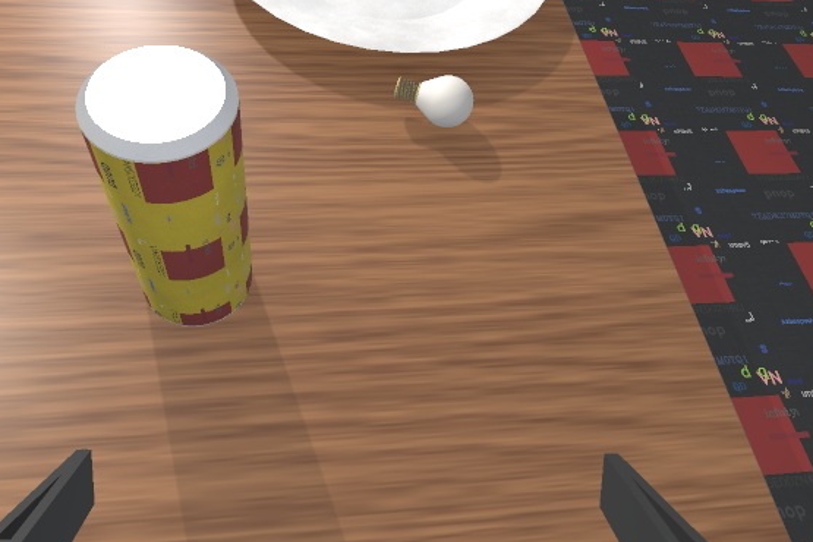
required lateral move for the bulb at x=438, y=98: right
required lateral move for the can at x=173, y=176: left
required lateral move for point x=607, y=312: right
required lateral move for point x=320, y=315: left
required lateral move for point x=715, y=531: right
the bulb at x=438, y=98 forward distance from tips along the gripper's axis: 26.5cm
